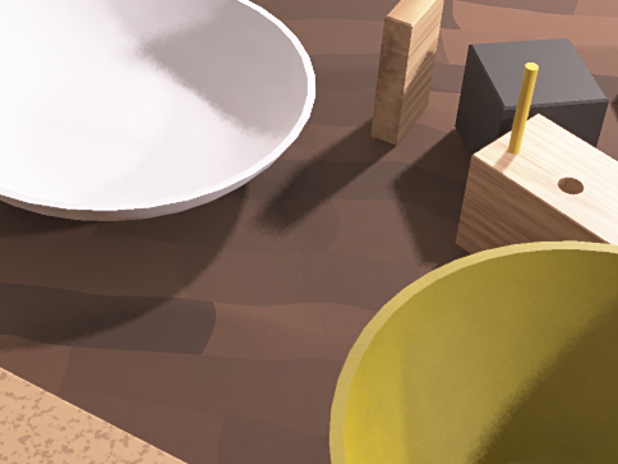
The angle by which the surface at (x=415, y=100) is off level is 90°.
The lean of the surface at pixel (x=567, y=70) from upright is 90°.
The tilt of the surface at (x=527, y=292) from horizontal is 66°.
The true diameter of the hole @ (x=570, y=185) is 9 millimetres.
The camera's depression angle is 43°.
